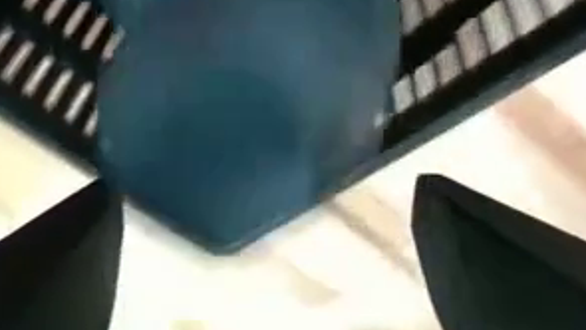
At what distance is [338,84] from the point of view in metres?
0.095

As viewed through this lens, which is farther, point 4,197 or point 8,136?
point 4,197

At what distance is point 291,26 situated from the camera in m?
0.095

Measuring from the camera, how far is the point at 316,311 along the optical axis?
12.75 inches

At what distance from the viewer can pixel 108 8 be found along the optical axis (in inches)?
7.46

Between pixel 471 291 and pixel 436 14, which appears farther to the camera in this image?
pixel 436 14

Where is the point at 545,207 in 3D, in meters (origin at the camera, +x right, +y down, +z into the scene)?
(0.090, 0.015, 0.249)

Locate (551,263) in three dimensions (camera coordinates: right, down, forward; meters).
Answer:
(0.031, 0.012, 0.084)

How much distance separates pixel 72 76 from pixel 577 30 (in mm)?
130

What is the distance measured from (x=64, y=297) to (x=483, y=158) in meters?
0.184

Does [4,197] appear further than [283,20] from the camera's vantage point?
Yes

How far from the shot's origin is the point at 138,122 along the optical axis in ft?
0.295

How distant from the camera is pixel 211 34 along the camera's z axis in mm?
92

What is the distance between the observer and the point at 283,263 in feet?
0.979

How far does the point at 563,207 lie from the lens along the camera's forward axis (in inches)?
9.74

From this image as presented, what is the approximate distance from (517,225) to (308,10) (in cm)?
4.3

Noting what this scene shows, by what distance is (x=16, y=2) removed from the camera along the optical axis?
0.176 m

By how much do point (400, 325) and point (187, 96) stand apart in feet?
0.840

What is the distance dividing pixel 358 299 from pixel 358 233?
1.95 inches

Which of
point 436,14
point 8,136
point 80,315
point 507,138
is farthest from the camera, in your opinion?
point 8,136

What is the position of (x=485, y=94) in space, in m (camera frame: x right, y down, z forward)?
(0.040, -0.015, 0.140)

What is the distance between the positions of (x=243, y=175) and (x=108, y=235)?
2.3 centimetres

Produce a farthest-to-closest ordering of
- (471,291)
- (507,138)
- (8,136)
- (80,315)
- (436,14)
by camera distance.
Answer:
(8,136)
(507,138)
(436,14)
(471,291)
(80,315)
